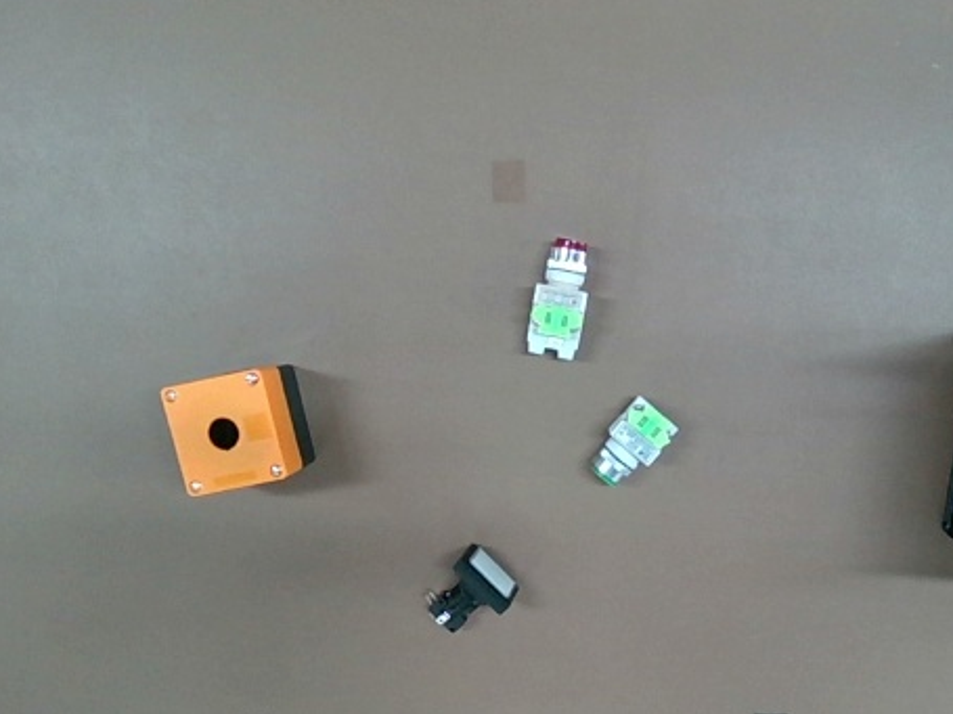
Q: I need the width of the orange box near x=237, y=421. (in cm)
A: approx. 9 cm
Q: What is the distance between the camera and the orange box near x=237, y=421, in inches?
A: approx. 22 in
